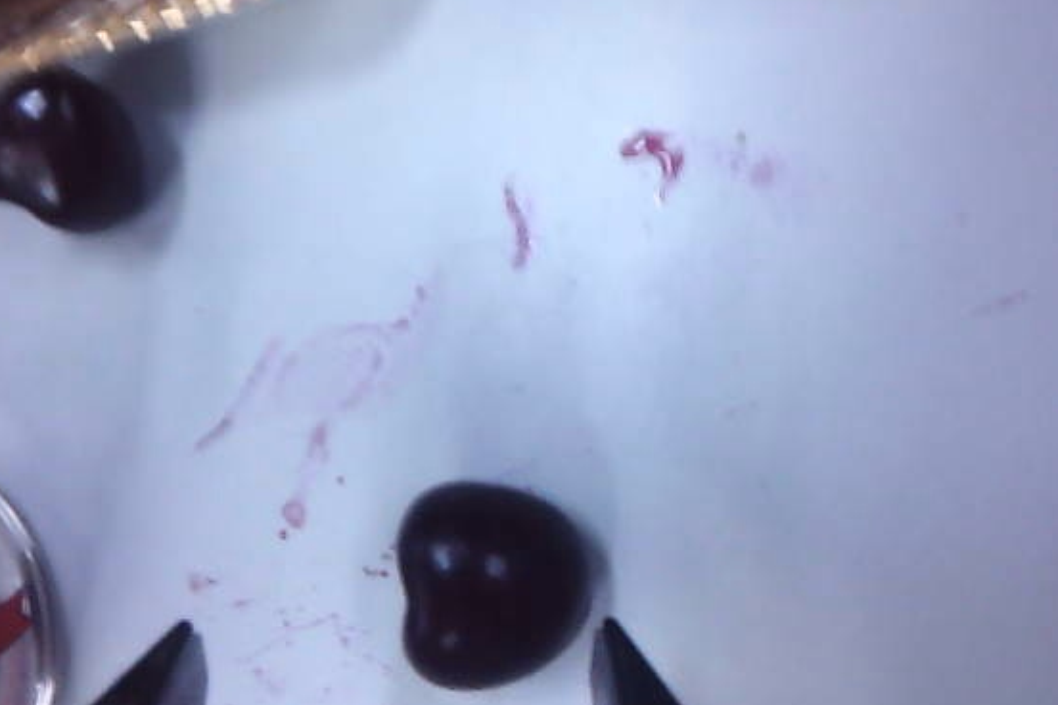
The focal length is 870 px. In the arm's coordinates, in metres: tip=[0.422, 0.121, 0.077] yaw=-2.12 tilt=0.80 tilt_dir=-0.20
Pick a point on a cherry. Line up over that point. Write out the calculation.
Cherry: at (489, 581)
Where the gripper would land: (472, 594)
Error right in the image ≈ 0.003 m
Error up in the image ≈ 0.002 m
Image right, in the arm's axes = (cos(yaw), sin(yaw)) = (cos(-2.12), sin(-2.12)) = (-0.522, -0.853)
Image up, in the arm's axes = (-sin(yaw), cos(yaw)) = (0.853, -0.522)
Move = error right × image right + error up × image up = 0.003 × (-0.522, -0.853) + 0.002 × (0.853, -0.522) = (0.000, -0.004) m
Target = tip + move = (0.422, 0.121) + (0.000, -0.004) = (0.422, 0.117) m
Length of the move = √(0.000² + (-0.004)²) = 0.004 m
Lined up already (within 0.02 m)? 0.004 < 0.02, so yes
